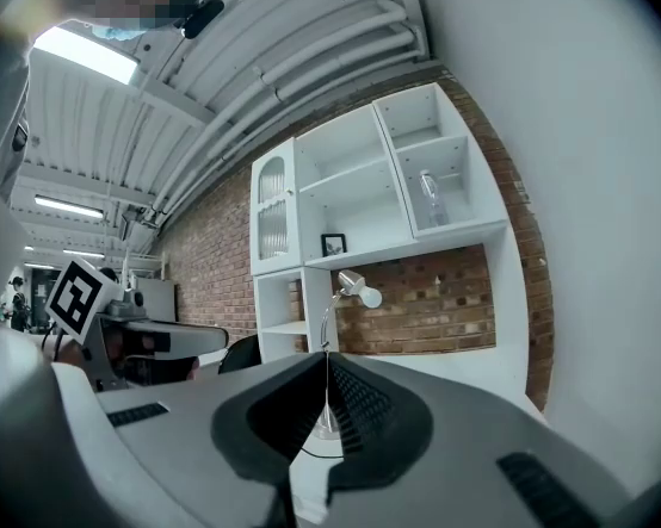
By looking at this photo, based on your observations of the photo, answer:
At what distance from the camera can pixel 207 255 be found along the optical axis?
163.0cm

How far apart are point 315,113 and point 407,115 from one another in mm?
850

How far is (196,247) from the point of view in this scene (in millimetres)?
1784

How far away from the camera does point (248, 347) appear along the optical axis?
72.3 cm

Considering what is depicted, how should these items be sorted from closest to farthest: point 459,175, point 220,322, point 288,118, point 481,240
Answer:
point 481,240 → point 459,175 → point 288,118 → point 220,322

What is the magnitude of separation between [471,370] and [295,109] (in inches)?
73.65

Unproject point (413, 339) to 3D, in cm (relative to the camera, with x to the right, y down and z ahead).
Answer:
(37.5, 33.9, 73.9)

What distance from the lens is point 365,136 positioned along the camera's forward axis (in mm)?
784

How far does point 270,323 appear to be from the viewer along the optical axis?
0.805m

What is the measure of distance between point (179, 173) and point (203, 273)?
1.097 metres

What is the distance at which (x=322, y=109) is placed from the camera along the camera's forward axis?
1.139 m

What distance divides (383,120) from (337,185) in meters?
0.314

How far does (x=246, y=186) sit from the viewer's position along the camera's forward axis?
1.430m

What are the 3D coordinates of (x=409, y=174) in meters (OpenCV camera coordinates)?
(0.313, -0.355, 0.642)

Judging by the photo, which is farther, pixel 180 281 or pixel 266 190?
pixel 180 281

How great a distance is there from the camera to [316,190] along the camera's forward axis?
0.729 meters

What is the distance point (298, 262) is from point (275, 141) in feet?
4.233

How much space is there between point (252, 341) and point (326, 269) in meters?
0.476

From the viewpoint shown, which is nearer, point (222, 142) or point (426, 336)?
point (426, 336)

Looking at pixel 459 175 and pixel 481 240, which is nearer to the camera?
pixel 481 240

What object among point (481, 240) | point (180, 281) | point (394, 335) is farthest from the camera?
point (180, 281)

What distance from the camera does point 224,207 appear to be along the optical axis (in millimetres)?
1562

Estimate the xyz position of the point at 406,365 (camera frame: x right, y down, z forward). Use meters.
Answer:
(0.315, 0.421, 0.659)
